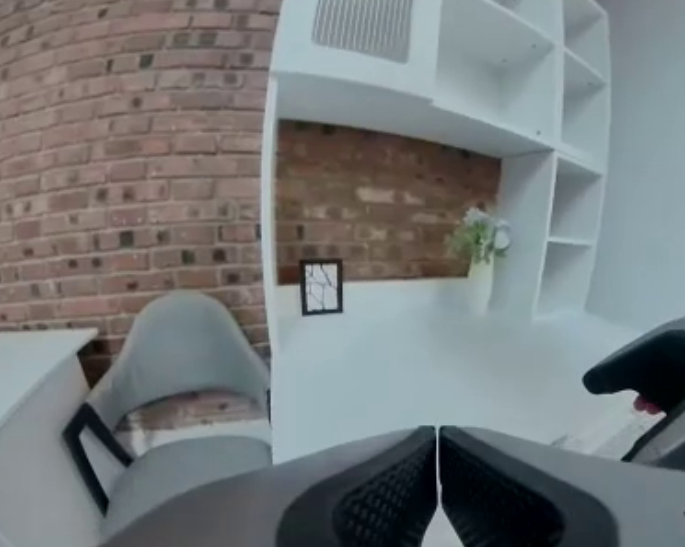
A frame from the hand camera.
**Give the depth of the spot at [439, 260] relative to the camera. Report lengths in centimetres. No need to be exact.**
92 cm

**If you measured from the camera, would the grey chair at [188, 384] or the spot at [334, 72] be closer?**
the spot at [334, 72]

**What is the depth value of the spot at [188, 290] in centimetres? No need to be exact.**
78 cm

